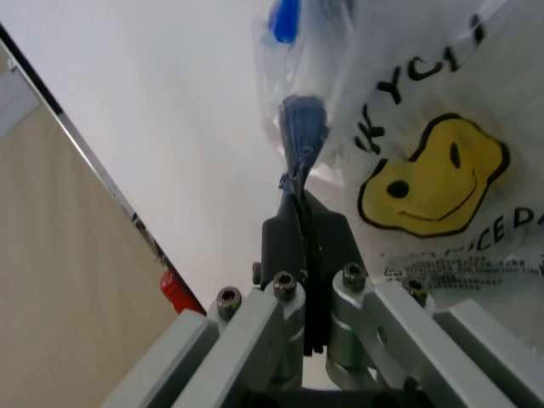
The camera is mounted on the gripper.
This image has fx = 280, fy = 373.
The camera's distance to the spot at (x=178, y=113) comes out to 0.489 m.
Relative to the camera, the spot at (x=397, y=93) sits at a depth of 0.251 m.
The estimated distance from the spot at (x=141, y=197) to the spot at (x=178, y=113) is 0.353 m.
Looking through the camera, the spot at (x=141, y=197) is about 0.765 m away.
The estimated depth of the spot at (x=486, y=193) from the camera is 0.243 m.
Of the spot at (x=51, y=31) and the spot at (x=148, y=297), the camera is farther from the spot at (x=148, y=297).
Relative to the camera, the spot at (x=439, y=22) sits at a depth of 0.210 m.
